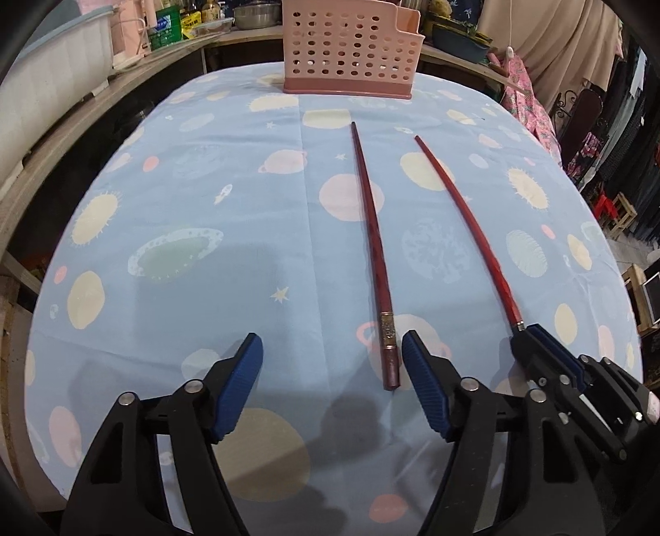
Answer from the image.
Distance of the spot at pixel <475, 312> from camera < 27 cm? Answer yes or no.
Yes

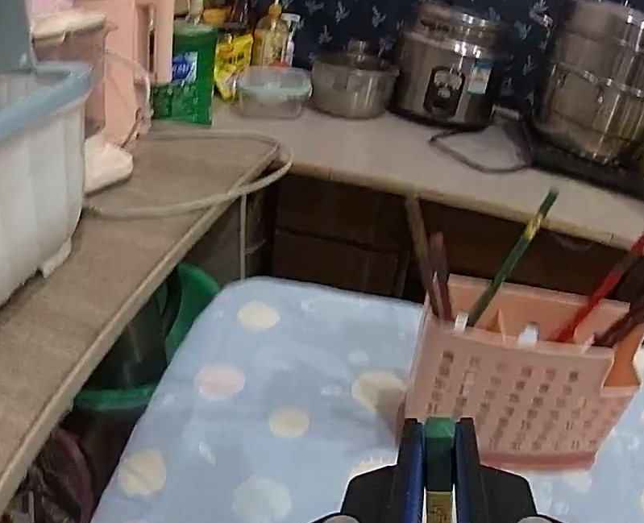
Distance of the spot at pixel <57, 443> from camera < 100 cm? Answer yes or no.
Yes

